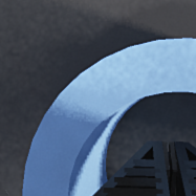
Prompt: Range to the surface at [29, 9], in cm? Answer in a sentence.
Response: In camera coordinates, the surface at [29, 9] has a depth of 17.0 centimeters.

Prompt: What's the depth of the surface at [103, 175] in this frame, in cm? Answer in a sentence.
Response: The distance from the camera to the surface at [103, 175] is 16.0 centimeters.

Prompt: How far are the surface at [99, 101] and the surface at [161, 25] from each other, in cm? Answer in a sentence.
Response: The vector from the surface at [99, 101] to the surface at [161, 25] has a length of 5.9 centimeters.

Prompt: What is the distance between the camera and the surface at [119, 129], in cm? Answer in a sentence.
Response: Along the camera's viewing axis, the surface at [119, 129] is 16.1 centimeters out.

